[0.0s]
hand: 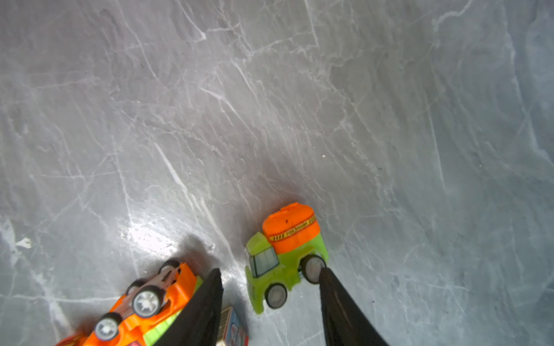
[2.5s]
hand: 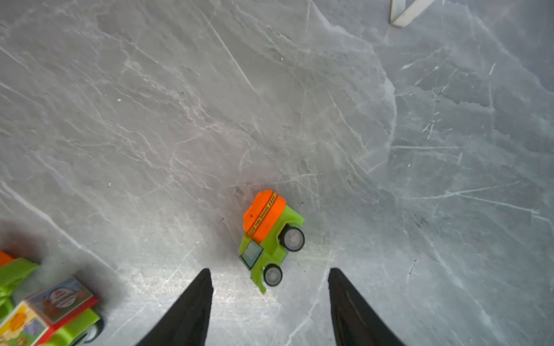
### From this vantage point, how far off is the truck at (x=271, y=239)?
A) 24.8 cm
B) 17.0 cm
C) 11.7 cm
C)

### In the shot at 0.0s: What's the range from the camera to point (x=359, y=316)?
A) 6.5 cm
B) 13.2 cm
A)

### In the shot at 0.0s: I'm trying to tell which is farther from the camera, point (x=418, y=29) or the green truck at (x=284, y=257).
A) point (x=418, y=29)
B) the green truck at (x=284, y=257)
A)

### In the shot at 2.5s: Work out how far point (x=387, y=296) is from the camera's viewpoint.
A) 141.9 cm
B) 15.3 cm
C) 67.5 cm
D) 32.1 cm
B)

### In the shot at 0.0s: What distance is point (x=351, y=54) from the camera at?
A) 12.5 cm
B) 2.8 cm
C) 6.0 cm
A)

